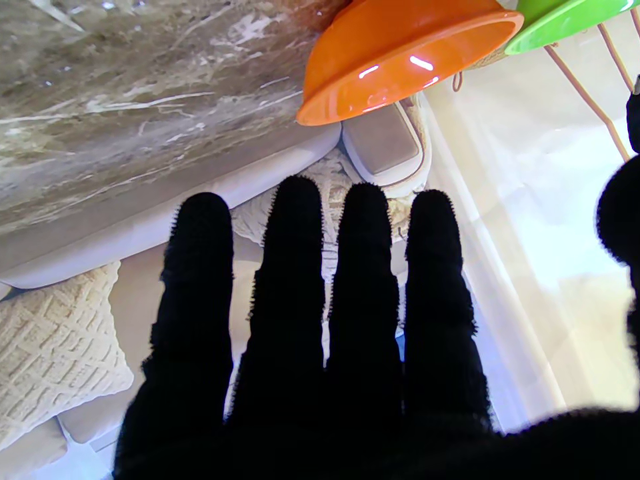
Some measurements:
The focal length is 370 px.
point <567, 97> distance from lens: 59 cm
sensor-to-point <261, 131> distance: 47 cm
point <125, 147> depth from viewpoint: 33 cm
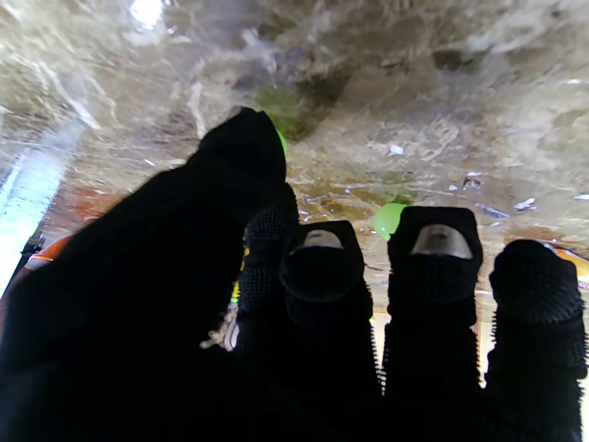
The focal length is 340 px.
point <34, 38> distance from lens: 11 cm
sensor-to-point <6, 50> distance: 12 cm
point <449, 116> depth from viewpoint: 9 cm
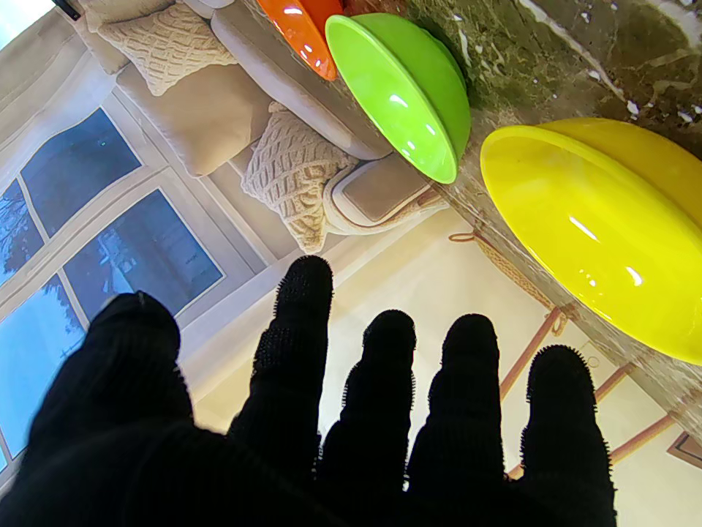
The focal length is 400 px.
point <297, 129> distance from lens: 69 cm
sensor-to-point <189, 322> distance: 59 cm
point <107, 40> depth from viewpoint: 77 cm
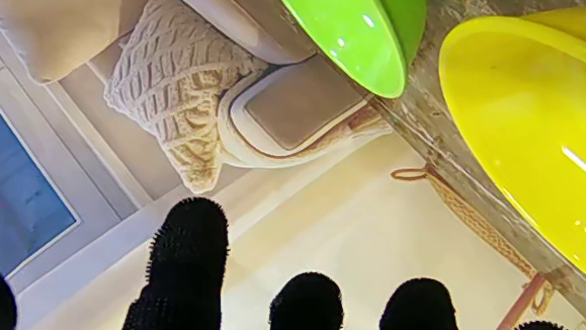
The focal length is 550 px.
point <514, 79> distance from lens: 23 cm
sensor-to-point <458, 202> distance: 58 cm
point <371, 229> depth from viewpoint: 59 cm
